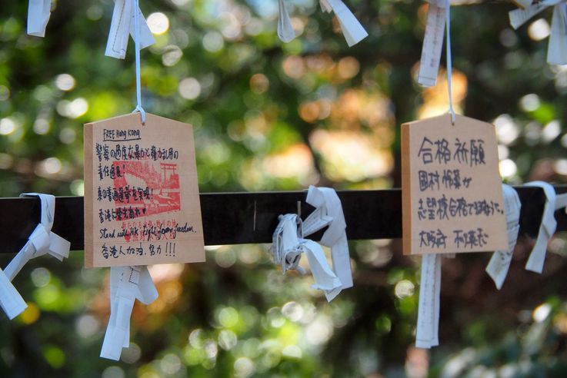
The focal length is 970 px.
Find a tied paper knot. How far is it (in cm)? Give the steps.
Pixel: (314, 250)
Edge pixels: (309, 187), (329, 301)
Span in pixels = sqrt((329 - 309)^2 + (301 - 187)^2) = 116 px
Actual span ≈ 9.1 cm
Depth = focal length * actual span / span in pixels = 970 * 9.1 / 116 = 76.1 cm
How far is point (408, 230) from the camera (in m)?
0.777
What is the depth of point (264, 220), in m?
0.769
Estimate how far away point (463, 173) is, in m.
0.799
